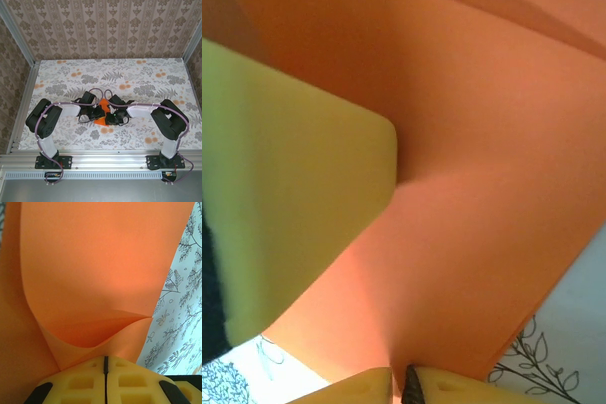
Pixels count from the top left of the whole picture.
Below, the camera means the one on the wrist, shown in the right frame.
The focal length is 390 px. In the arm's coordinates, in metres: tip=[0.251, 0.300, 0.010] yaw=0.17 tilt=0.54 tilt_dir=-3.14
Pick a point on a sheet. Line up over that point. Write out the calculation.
Sheet: pixel (509, 195)
Going straight down, the gripper lands at: (405, 383)
Offset right in the image ≈ 0.021 m
Offset up in the image ≈ 0.048 m
Image right, in the arm's axes = (cos(yaw), sin(yaw)) = (cos(0.17), sin(0.17)) = (0.986, 0.169)
Image up, in the arm's axes = (-sin(yaw), cos(yaw)) = (-0.169, 0.986)
Move = offset right × image right + offset up × image up = 0.021 × (0.986, 0.169) + 0.048 × (-0.169, 0.986) = (0.013, 0.051) m
Target = tip + move = (0.251, 0.300) + (0.013, 0.051) = (0.264, 0.351) m
Distance to move = √(0.013² + 0.051²) = 0.053 m
Already lined up (within 0.02 m)? 0.053 ≥ 0.02, so no
